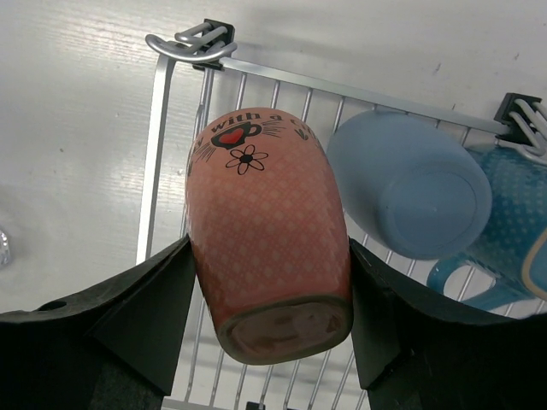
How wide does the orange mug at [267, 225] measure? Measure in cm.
5.4 cm

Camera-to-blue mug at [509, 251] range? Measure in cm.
16.7 cm

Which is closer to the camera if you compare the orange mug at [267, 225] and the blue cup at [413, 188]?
the orange mug

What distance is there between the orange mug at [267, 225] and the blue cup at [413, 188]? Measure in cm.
7.8 cm

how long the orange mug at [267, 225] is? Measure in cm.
10.0 cm

